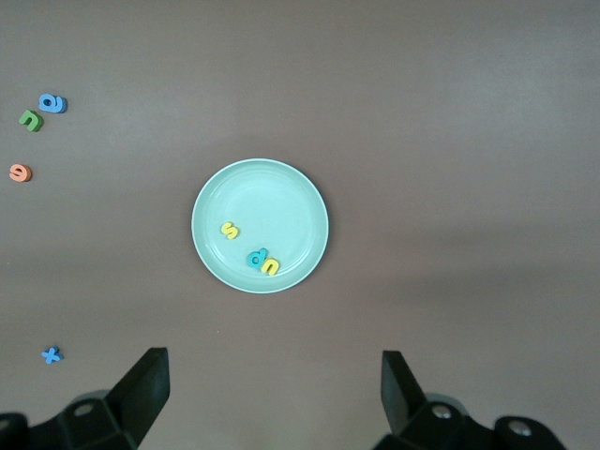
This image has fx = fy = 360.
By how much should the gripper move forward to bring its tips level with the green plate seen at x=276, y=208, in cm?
38.5 centimeters
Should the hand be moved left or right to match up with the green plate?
left
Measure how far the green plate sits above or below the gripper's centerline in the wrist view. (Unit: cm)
4.2 centimeters up
